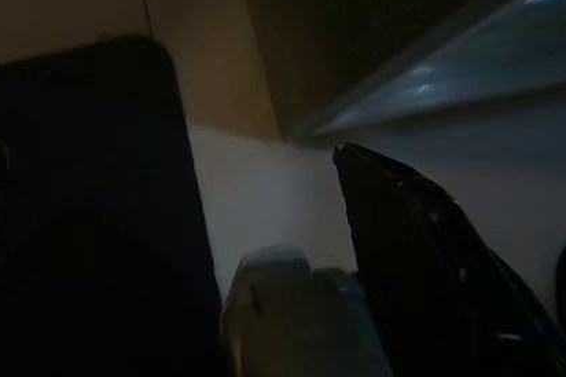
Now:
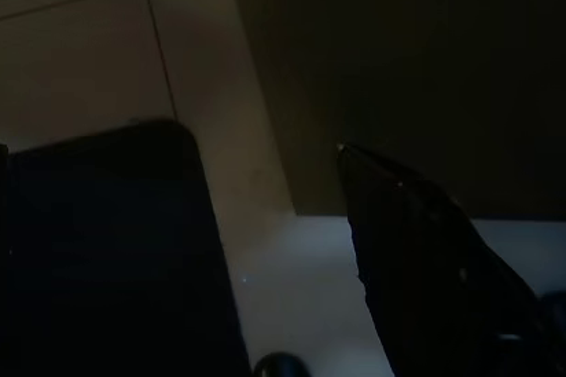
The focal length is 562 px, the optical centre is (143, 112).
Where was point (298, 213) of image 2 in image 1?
[284, 140]
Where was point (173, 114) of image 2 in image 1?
[148, 30]
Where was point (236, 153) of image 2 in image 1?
[217, 75]
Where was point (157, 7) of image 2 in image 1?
out of view
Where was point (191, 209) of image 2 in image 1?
[164, 136]
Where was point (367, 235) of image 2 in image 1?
on the gripper
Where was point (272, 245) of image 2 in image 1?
[254, 177]
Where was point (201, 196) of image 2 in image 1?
[175, 121]
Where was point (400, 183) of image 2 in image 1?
on the gripper
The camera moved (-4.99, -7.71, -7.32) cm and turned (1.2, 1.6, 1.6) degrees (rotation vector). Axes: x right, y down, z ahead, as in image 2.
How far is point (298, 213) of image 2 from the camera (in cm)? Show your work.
Same point in image 1: (284, 140)
Lens distortion: small
With the camera's turn undone = (284, 140) rotated by (-1.2, -1.6, -1.6) degrees = (268, 148)
Shift in y = 148 − 213 = -65 px
Pixels from centre = 148 − 112 = 36 px
Depth = (focal length × move down − pixels from centre × move ahead) / shift = (562 × (-7.71) − 36 × (-7.32)) / (-65) = (-4333.02 − (-263.52)) / (-65) = -4069.5 / (-65) = 62.6 cm
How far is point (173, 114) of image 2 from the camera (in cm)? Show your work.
Same point in image 1: (148, 30)
Lens distortion: small
With the camera's turn undone = (148, 30) rotated by (-1.2, -1.6, -1.6) degrees = (130, 42)
Shift in y = 42 − 114 = -72 px
Pixels from centre = 42 − 112 = -70 px
Depth = (focal length × move down − pixels from centre × move ahead) / shift = (562 × (-7.71) − (-70) × (-7.32)) / (-72) = (-4333.02 − 512.4) / (-72) = -4845.42 / (-72) = 67.3 cm
